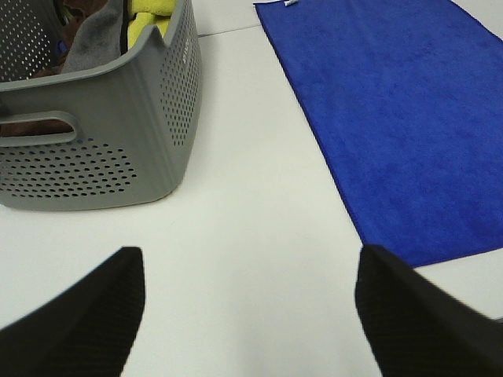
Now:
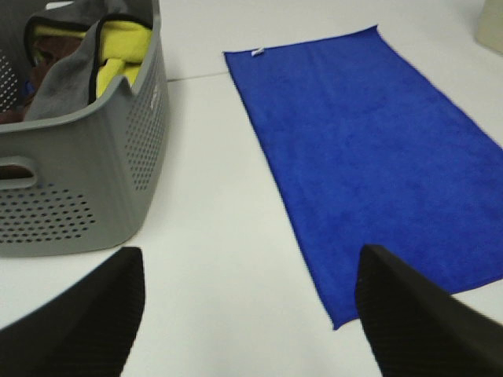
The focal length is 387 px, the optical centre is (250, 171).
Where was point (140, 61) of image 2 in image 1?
[169, 14]
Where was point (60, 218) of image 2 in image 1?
[102, 173]
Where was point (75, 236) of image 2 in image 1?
[118, 191]
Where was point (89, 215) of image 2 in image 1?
[130, 169]
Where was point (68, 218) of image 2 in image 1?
[110, 173]
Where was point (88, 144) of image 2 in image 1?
[125, 96]
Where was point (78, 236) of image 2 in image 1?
[121, 190]
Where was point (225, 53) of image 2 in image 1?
[256, 5]
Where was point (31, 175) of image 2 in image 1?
[71, 130]
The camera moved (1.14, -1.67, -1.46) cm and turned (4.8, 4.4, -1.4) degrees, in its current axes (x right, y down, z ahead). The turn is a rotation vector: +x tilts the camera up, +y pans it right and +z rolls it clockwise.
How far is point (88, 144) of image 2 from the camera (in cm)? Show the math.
Same point in image 1: (125, 96)
Lens distortion: small
Corrected for the turn = (125, 96) rotated by (-4.8, -4.4, 1.4) degrees = (95, 124)
Parallax in y = 124 − 144 = -20 px
Pixels from centre = 124 − 171 = -47 px
Depth = (focal length × move down − pixels from centre × move ahead) ÷ parallax = (387 × (-1.67) − (-47) × (-1.46)) ÷ (-20) = (-646.29 − 68.62) ÷ (-20) = -714.91 ÷ (-20) = 35.7 cm
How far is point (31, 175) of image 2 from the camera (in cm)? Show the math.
Same point in image 1: (71, 130)
Lens distortion: small
Corrected for the turn = (71, 130) rotated by (-4.8, -4.4, 1.4) degrees = (35, 157)
Parallax in y = 157 − 175 = -18 px
Pixels from centre = 157 − 171 = -14 px
Depth = (focal length × move down − pixels from centre × move ahead) ÷ parallax = (387 × (-1.67) − (-14) × (-1.46)) ÷ (-18) = (-646.29 − 20.44) ÷ (-18) = -666.73 ÷ (-18) = 37.0 cm
